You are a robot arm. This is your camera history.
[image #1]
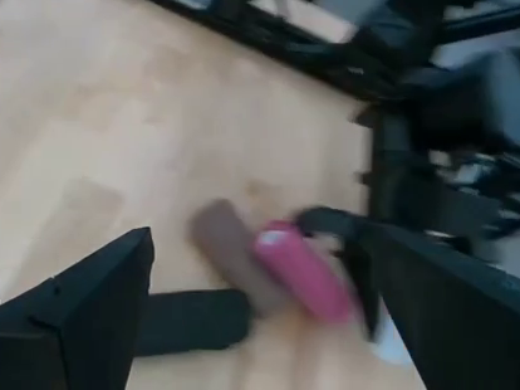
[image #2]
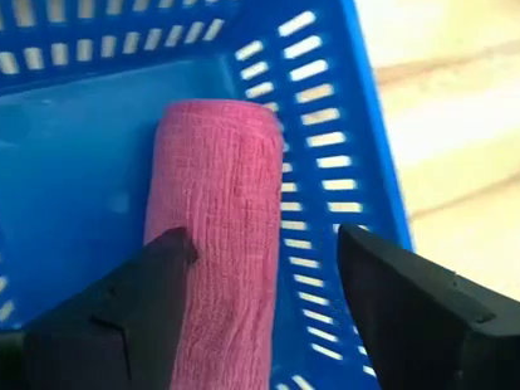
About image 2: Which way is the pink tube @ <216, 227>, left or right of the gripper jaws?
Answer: Relative to the end effector, the pink tube @ <216, 227> falls on the left.
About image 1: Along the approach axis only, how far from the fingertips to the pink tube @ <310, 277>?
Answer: The fingertips would come level with the pink tube @ <310, 277> after a forward move of 19.0 centimetres.
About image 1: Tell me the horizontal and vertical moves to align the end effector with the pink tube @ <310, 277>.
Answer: Depth aside, aligning with the pink tube @ <310, 277> needs a move of 6.0 centimetres right and 14.6 centimetres down.
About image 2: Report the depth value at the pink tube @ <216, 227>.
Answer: The pink tube @ <216, 227> appears at a camera distance of 11.2 centimetres.
